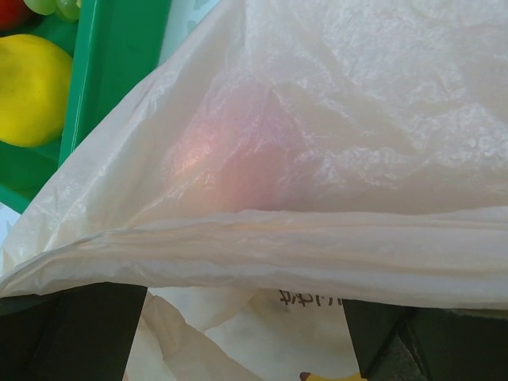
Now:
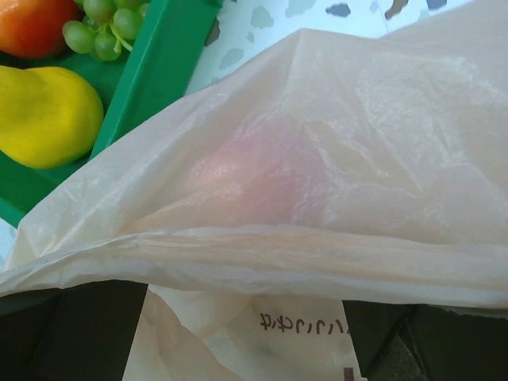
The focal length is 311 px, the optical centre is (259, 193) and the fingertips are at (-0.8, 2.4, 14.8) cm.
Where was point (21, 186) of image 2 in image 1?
[24, 167]
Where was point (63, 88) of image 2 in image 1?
[30, 57]
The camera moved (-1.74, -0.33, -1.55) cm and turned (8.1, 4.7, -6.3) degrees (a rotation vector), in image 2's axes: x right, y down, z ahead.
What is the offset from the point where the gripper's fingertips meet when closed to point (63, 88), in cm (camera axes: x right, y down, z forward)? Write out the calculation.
In image 1: (30, 57)
Lens distortion: small
Corrected for the turn = (30, 57) rotated by (-8.1, -4.7, 6.3) degrees = (17, 75)
Parallax in x = 17 - 63 = -46 px
Pixels from centre = 17 - 259 = -242 px
Depth = (focal length × move right - pixels from centre × move ahead) / parallax = (311 × (-1.74) - (-242) × (-1.55)) / (-46) = (-541.14 - 375.1) / (-46) = -916.24 / (-46) = 19.9 cm
Right of the camera ≈ -12.7 cm
Down from the camera ≈ -6.8 cm
From the fingertips = (right, down, depth) - fingertips = (-12.7, -6.8, 19.9) - (-0.8, 2.4, 14.8) = (-11.9, -9.2, 5.1) cm
Is that point where the fingertips would close? no
